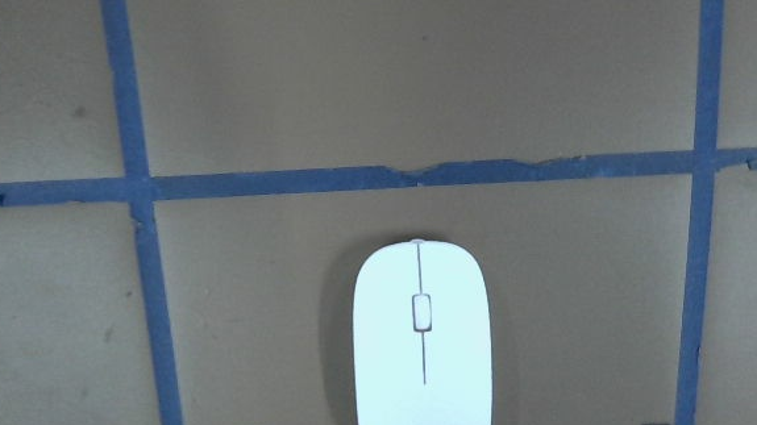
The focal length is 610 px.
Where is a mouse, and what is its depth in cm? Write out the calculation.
Position in the image: (420, 307)
Endpoints: (355, 361), (490, 356)
Span in the image = sqrt((490 - 355)^2 + (361 - 356)^2) = 135 px
Real span: about 5.5 cm
Distance = focal length * real span / span in the image = 610 * 5.5 / 135 = 24.9 cm
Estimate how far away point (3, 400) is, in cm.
27.3
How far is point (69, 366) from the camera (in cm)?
27.0
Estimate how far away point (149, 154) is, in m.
0.250
